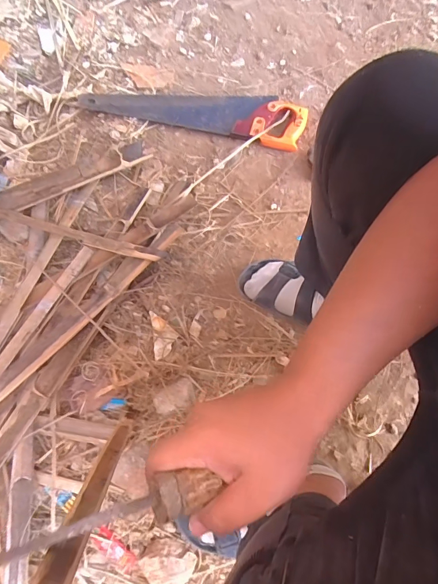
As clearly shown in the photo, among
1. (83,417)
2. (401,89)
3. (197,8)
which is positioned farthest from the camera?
(197,8)

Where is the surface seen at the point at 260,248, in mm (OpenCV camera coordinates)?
(84, -89, 747)

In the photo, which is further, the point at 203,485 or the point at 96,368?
the point at 96,368

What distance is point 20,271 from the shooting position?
2.344 ft

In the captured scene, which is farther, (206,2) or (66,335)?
(206,2)

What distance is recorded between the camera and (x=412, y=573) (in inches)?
10.02

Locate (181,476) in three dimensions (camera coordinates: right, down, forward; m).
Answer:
(-0.025, 0.124, 0.254)

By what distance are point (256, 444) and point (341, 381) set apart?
2.91 inches

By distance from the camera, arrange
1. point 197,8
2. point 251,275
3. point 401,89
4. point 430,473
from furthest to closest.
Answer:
point 197,8 > point 251,275 > point 401,89 > point 430,473

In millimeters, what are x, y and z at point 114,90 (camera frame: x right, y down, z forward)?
(-253, -489, 883)

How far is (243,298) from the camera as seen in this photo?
0.714 metres

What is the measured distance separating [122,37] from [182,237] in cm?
64.9

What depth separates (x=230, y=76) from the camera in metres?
0.929

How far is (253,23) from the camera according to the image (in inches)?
38.94

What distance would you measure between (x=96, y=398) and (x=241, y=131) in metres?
0.650

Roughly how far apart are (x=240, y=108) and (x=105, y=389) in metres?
0.679

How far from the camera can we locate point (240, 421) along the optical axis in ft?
0.842

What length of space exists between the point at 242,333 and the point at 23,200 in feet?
1.676

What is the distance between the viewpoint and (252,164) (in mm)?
822

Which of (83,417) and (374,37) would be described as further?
(374,37)

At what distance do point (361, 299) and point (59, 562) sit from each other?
9.89 inches

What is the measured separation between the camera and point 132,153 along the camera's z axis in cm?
79.6

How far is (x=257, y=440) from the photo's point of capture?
252mm
